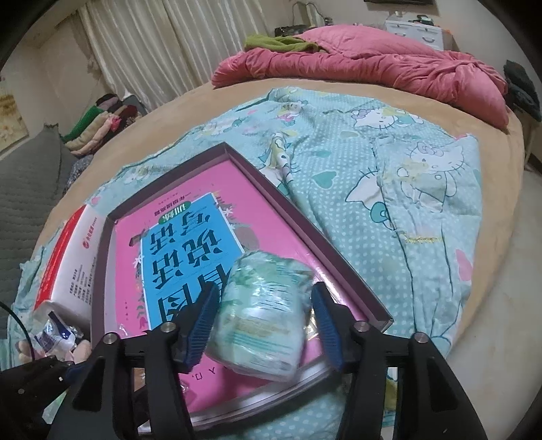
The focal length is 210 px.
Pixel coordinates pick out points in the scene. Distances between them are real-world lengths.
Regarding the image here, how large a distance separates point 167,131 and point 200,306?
672 millimetres

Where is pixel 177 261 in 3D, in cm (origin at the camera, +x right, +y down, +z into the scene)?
(-8.9, 3.0, 19.5)

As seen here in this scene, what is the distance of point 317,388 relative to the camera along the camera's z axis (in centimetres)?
10.0

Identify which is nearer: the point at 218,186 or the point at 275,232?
the point at 275,232

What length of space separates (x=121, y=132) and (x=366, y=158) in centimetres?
170.7

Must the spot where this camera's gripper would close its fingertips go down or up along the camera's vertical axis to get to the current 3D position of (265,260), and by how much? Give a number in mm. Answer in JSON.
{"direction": "up", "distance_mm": 19}

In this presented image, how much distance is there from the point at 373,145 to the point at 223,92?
2.586 ft

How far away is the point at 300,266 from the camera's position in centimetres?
12.9

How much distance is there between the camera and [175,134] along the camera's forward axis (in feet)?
1.680

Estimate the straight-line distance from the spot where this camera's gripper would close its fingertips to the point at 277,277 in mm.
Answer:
14

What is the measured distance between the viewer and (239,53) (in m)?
0.824

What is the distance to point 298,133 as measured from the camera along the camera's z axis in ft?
0.948

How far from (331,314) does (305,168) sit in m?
0.178

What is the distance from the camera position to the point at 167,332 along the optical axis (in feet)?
0.229

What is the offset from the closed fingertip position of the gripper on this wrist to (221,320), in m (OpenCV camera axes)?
(-0.026, 0.013, -0.023)

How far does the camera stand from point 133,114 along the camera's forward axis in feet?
5.364

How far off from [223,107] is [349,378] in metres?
0.683

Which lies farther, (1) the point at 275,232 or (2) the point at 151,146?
(2) the point at 151,146

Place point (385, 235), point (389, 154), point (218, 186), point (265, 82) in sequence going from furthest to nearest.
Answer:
point (265, 82)
point (218, 186)
point (389, 154)
point (385, 235)

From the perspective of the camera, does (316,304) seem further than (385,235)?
No

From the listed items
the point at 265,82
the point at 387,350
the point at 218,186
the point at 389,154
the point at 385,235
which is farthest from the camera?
the point at 265,82

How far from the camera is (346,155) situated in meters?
0.225

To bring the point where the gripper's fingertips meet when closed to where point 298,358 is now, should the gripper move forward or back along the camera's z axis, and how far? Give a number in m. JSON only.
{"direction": "back", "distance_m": 0.033}

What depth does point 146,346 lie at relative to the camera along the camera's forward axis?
0.063 m

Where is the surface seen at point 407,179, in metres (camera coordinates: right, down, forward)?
(0.142, -0.053, 0.173)

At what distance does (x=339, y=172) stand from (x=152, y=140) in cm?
62.7

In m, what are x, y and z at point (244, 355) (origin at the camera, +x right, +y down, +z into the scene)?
(-0.012, 0.063, 0.093)
